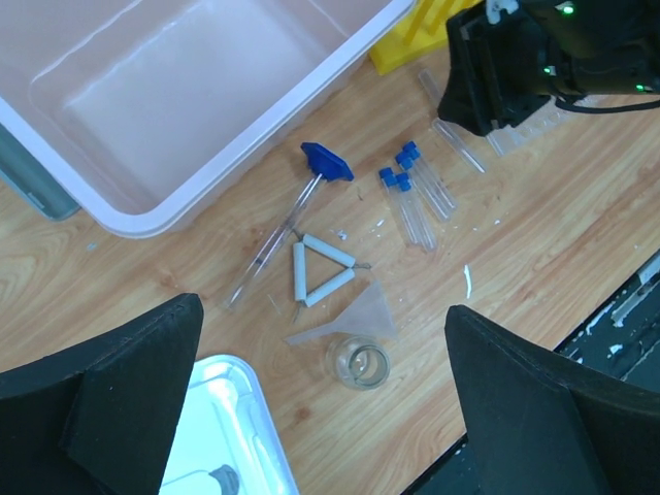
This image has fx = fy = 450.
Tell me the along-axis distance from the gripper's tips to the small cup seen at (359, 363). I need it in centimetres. 8.0 cm
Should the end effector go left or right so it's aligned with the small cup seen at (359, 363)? right
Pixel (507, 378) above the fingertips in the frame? no
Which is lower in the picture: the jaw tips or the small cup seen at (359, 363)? the small cup seen at (359, 363)
